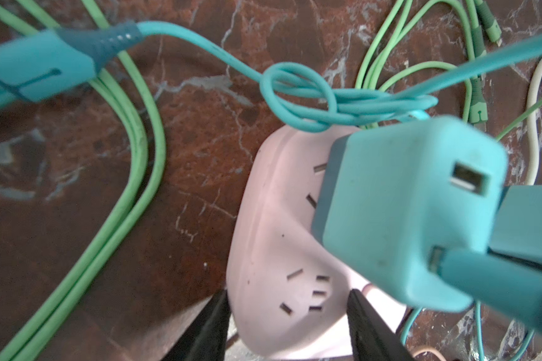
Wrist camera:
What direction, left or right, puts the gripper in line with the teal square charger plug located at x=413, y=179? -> right
